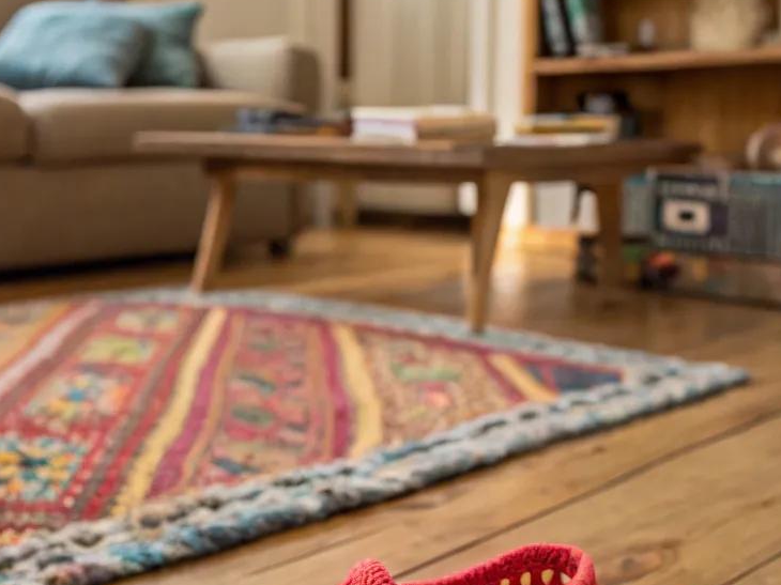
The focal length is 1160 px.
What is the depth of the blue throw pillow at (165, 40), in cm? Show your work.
Opposite edges: (164, 2), (164, 88)
True span ≈ 23.0 cm
Span in pixels = 88 - 2 = 86 px
Distance from the camera = focal length × true span / span in pixels = 1160 × 23.0 / 86 = 310.2 cm
